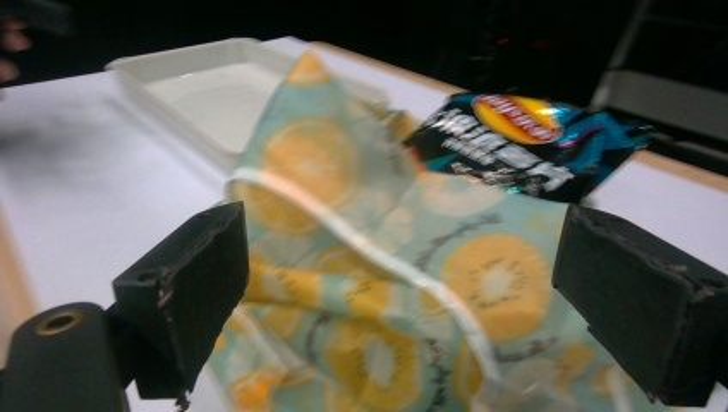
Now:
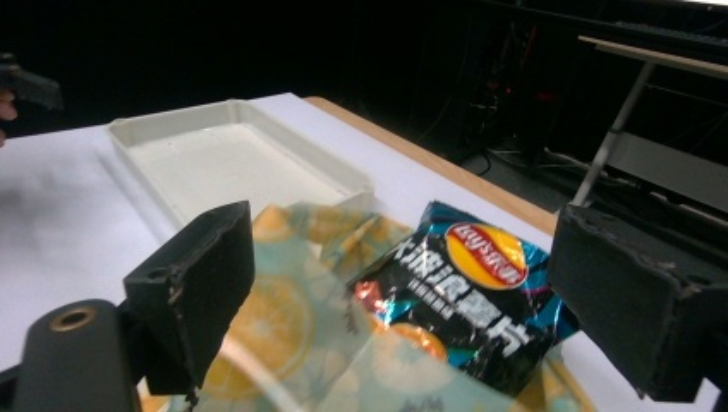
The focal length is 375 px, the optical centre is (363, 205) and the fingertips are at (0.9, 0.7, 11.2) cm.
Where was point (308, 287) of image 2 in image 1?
[352, 129]
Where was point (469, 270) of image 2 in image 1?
[503, 128]
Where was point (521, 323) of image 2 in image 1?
[561, 165]
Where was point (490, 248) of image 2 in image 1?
[521, 111]
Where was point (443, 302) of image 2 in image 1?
[481, 152]
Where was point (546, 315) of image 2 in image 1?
[585, 157]
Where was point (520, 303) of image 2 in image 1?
[557, 152]
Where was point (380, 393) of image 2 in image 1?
[434, 220]
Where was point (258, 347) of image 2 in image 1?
[310, 183]
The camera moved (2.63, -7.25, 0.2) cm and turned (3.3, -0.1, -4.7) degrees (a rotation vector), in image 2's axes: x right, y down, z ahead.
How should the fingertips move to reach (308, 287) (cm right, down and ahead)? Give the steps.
In image 1: (352, 129)
Lens distortion: small
Corrected for the turn = (352, 129) rotated by (-3.3, 0.1, 4.7) degrees = (358, 151)
Parallax in y = 151 - 287 = -136 px
Pixels from centre = 151 - 205 = -54 px
Depth = (focal length × move down - pixels from centre × move ahead) / parallax = (375 × (-7.25) - (-54) × 0.2) / (-136) = (-2718.75 - (-10.8)) / (-136) = -2707.95 / (-136) = 19.9 cm
Right of the camera = (x - centre x) × depth / focal length = (308 - 363) × 19.9 / 375 = -2.9 cm
Down from the camera = (y - centre y) × depth / focal length = (287 - 205) × 19.9 / 375 = 4.4 cm
Offset = (right, down, depth) - fingertips = (-2.9, 4.4, 19.9) - (0.9, 0.7, 11.2) = (-3.8, 3.7, 8.7) cm
Between the fingers? no
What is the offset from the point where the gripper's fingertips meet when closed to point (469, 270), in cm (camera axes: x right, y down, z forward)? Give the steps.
In image 1: (503, 128)
Lens distortion: small
Corrected for the turn = (503, 128) rotated by (-3.3, 0.1, 4.7) degrees = (507, 162)
Parallax in y = 162 - 270 = -108 px
Pixels from centre = 162 - 205 = -43 px
Depth = (focal length × move down - pixels from centre × move ahead) / parallax = (375 × (-7.25) - (-43) × 0.2) / (-108) = (-2718.75 - (-8.6)) / (-108) = -2710.15 / (-108) = 25.1 cm
Right of the camera = (x - centre x) × depth / focal length = (469 - 363) × 25.1 / 375 = 7.1 cm
Down from the camera = (y - centre y) × depth / focal length = (270 - 205) × 25.1 / 375 = 4.4 cm
Offset = (right, down, depth) - fingertips = (7.1, 4.4, 25.1) - (0.9, 0.7, 11.2) = (6.2, 3.7, 13.9) cm
Between the fingers? no
